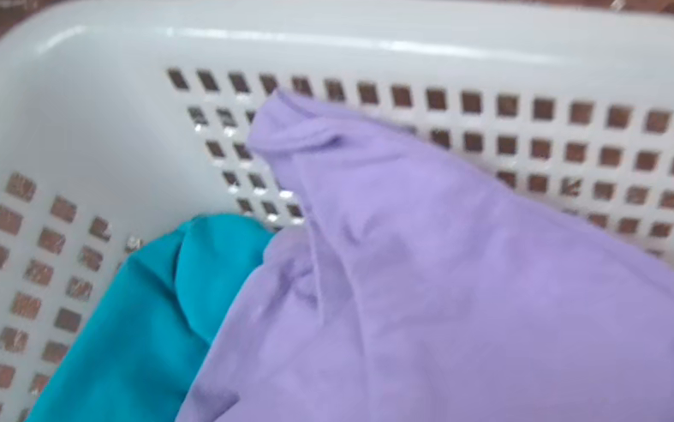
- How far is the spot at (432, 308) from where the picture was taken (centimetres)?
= 16.7
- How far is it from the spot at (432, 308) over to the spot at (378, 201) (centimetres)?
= 3.5
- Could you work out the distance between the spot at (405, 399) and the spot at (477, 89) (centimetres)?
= 8.3
